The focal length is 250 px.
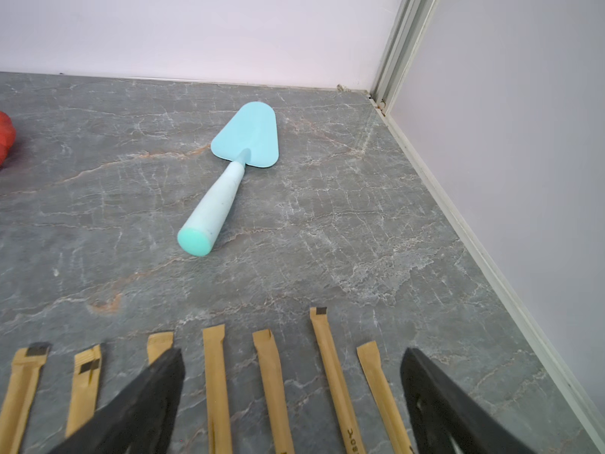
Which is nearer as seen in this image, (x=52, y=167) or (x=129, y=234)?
(x=129, y=234)

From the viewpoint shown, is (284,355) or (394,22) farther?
(394,22)

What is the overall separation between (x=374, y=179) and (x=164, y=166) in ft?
0.735

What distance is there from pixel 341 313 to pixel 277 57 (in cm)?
35.4

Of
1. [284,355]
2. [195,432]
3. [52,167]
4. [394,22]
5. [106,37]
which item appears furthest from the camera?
[394,22]

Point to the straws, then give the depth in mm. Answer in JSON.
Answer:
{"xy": [217, 368], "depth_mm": 156}

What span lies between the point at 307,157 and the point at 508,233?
21.7 cm

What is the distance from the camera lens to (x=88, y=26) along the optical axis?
0.979 ft

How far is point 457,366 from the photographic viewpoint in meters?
0.188

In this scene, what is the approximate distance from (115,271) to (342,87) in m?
0.405

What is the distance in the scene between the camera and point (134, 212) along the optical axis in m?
0.210

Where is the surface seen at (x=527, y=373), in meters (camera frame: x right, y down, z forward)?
(0.162, 0.099, 0.195)

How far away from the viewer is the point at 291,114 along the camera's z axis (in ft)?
1.121

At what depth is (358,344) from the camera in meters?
0.183

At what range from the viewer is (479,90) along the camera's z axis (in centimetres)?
30.2

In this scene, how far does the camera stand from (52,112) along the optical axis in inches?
10.45

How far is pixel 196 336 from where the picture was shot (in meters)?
0.166

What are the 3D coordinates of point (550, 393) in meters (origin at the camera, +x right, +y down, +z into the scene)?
(0.173, 0.109, 0.191)
